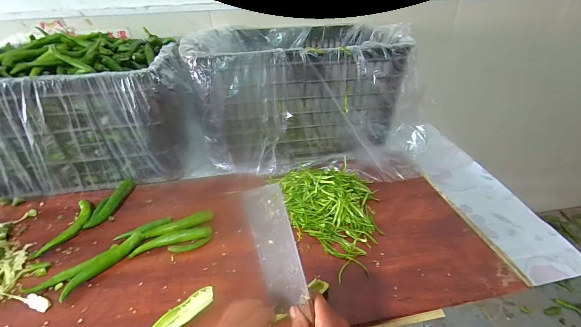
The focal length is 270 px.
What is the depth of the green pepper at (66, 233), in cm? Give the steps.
Endpoints: (86, 199), (33, 258)
Physical size ≈ 15.3 cm
Size in pixels = sqrt((86 - 33)^2 + (258 - 199)^2) = 79 px
Distance = focal length * physical size / size in pixels = 270 * 15.3 / 79 = 52.3 cm
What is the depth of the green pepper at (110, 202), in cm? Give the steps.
Endpoints: (84, 229), (133, 180)
Physical size ≈ 14.3 cm
Size in pixels = sqrt((133 - 84)^2 + (229 - 180)^2) = 69 px
Distance = focal length * physical size / size in pixels = 270 * 14.3 / 69 = 56.0 cm
